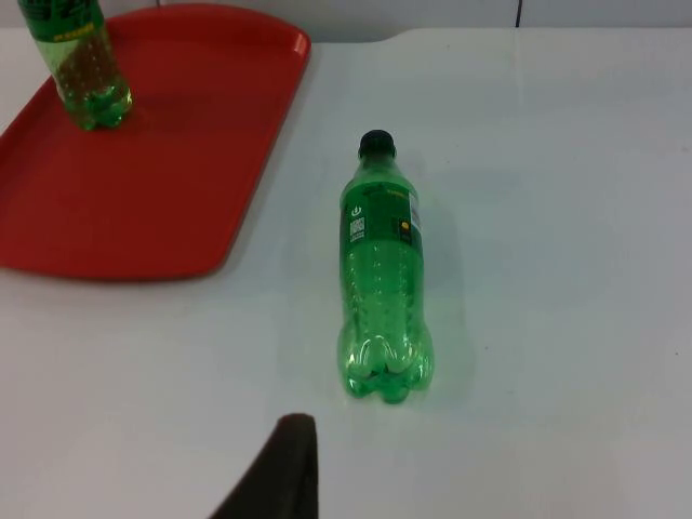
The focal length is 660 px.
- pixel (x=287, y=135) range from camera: 0.626 m
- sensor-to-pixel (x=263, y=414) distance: 0.437 m
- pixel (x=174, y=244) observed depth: 0.539 m
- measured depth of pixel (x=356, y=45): 0.718 m
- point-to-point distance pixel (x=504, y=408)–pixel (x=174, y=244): 0.289 m
